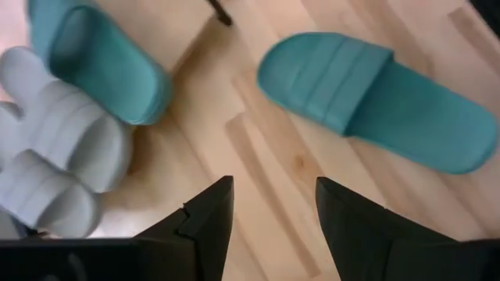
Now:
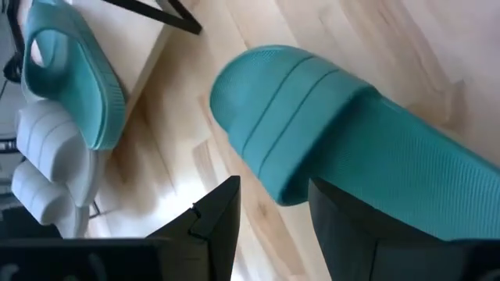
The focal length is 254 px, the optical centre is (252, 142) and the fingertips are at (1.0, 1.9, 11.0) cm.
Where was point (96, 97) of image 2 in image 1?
[143, 73]
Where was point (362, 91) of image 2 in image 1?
[390, 56]
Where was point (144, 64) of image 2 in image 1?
[187, 47]
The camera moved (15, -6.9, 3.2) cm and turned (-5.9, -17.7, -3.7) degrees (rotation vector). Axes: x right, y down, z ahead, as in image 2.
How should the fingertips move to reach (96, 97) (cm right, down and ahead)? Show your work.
Same point in image 1: (143, 73)
Lens distortion: small
Without the rotation = (143, 73) rotated by (5.9, 17.7, 3.7) degrees = (231, 46)
Parallax in x = 231 - 96 = 135 px
Pixels from centre = 231 - 252 = -21 px
Depth = (focal length · move right - pixels from centre · move ahead) / parallax = (254 · 15 - (-21) · 3.2) / 135 = (3810 - (-67.2)) / 135 = 3877.2 / 135 = 28.7 cm
Right of the camera ≈ -17.8 cm
Down from the camera ≈ -5.2 cm
Offset = (right, down, depth) - fingertips = (-17.8, -5.2, 28.7) - (1.0, 1.9, 11.0) = (-18.8, -7.1, 17.7) cm
Would closing now pinch that exact spot? no
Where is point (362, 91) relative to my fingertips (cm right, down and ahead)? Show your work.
Same point in image 1: (390, 56)
Lens distortion: small
Without the rotation = (390, 56) rotated by (5.9, 17.7, 3.7) degrees = (537, 11)
Parallax in x = 537 - 362 = 175 px
Pixels from centre = 537 - 252 = 285 px
Depth = (focal length · move right - pixels from centre · move ahead) / parallax = (254 · 15 - 285 · 3.2) / 175 = (3810 - 912) / 175 = 2898 / 175 = 16.6 cm
Right of the camera = (x - centre x) · depth / focal length = (362 - 252) · 16.6 / 254 = 7.2 cm
Down from the camera = (y - centre y) · depth / focal length = (91 - 142) · 16.6 / 254 = -3.3 cm
Offset = (right, down, depth) - fingertips = (7.2, -3.3, 16.6) - (1.0, 1.9, 11.0) = (6.2, -5.2, 5.6) cm
Would closing now pinch that exact spot? no
